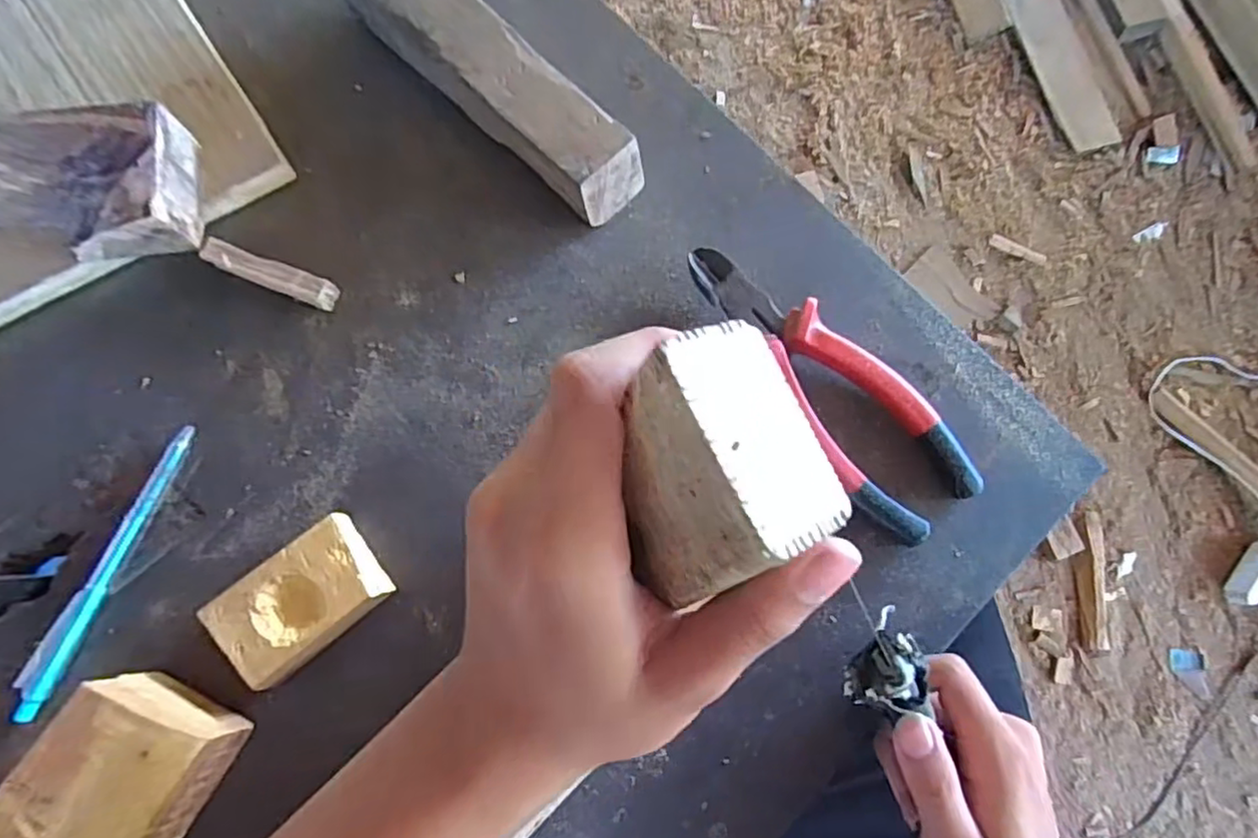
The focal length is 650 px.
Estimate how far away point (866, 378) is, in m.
0.323
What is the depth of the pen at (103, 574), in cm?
29.6
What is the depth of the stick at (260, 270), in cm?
32.9
